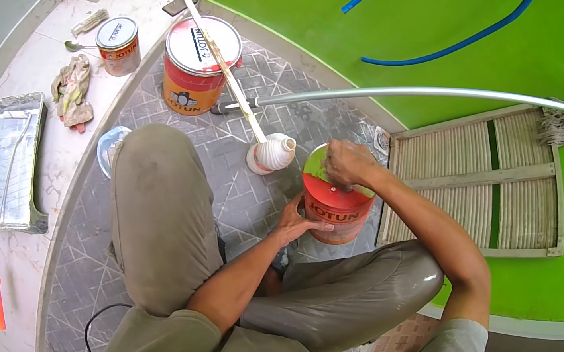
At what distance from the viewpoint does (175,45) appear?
43.2cm

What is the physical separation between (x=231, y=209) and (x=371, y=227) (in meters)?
0.559

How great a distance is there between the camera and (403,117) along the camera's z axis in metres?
0.929

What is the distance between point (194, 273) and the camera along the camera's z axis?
302 millimetres

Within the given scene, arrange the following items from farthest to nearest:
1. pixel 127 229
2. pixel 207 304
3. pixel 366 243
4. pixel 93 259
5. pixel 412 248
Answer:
pixel 366 243 → pixel 93 259 → pixel 412 248 → pixel 207 304 → pixel 127 229

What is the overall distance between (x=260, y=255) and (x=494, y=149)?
83.9 centimetres

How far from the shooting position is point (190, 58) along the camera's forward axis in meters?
0.443

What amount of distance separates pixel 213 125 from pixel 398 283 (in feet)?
2.038

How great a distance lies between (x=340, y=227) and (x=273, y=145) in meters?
0.249

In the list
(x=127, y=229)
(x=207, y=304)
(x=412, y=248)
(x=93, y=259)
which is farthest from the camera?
(x=93, y=259)

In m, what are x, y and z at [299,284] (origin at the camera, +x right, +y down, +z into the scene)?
(0.042, 0.241, 0.507)

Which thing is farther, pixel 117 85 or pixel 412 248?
pixel 117 85

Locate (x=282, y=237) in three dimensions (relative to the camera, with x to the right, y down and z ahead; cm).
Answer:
(0.2, 13.7, 53.6)

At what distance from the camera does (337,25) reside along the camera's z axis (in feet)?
2.059

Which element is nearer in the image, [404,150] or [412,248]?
[412,248]

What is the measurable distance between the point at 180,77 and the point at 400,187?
18.77 inches

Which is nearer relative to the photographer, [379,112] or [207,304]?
[207,304]

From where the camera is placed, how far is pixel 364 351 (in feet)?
2.771

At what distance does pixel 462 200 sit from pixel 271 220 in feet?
2.174

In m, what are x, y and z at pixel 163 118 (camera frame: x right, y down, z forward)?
(-0.338, -0.168, 0.632)

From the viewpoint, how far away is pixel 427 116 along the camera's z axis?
34.29 inches

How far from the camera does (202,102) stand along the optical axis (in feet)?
1.980

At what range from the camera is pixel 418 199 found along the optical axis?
1.112 feet
